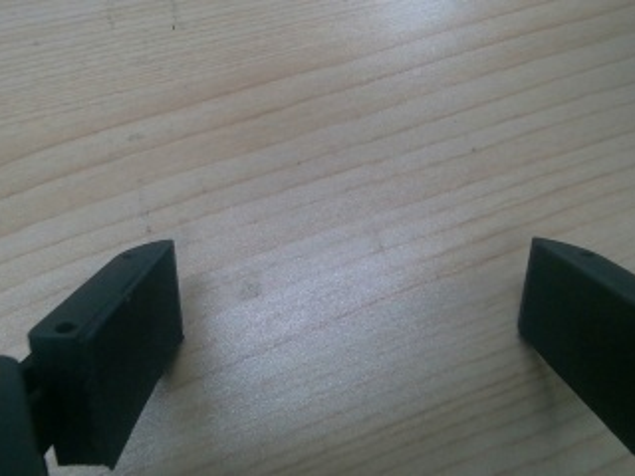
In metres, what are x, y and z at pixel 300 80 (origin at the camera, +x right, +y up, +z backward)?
(-0.005, 0.049, -0.134)

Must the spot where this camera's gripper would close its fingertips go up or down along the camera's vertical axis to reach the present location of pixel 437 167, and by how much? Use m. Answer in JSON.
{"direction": "up", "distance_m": 0.028}

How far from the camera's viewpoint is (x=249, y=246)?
113 mm

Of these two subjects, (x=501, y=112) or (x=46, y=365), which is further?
(x=501, y=112)

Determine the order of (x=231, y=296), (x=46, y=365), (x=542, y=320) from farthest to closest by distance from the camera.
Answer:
(x=231, y=296), (x=542, y=320), (x=46, y=365)

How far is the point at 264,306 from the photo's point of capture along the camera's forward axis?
10.8cm

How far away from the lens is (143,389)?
7.5 centimetres

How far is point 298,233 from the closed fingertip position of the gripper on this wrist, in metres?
0.015

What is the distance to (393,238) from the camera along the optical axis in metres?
0.116

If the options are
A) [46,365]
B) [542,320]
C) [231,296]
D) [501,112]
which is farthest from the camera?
[501,112]

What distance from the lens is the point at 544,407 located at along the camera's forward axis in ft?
0.333

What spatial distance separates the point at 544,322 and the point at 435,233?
38mm

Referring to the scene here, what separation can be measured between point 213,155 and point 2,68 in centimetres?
7.5

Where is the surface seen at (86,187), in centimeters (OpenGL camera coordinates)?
(-6.4, 1.4, -11.7)

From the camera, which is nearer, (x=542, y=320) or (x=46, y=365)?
(x=46, y=365)

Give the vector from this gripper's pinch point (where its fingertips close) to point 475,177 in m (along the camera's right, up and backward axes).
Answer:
(0.039, 0.025, -0.011)

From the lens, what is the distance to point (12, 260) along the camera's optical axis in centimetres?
10.9

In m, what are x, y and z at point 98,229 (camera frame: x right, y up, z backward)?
(-0.059, 0.002, -0.113)

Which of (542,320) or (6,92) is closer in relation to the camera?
(542,320)

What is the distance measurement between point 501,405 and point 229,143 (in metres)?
0.098

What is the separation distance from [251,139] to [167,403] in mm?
74

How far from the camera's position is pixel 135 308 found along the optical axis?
7.2 centimetres

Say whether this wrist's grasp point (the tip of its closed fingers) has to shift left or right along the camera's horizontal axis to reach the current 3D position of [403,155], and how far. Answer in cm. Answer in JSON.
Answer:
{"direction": "right", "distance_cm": 1.8}

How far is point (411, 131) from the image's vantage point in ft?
0.423

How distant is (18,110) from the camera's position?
12.6 centimetres

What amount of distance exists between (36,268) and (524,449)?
12.6 centimetres

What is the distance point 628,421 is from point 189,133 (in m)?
0.119
